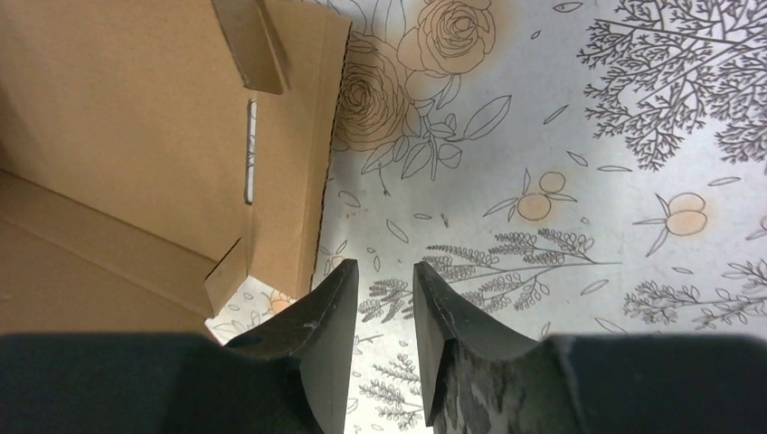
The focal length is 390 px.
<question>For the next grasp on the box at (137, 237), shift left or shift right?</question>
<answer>Left.</answer>
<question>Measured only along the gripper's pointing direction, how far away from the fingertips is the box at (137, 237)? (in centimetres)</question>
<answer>5.2 centimetres.</answer>
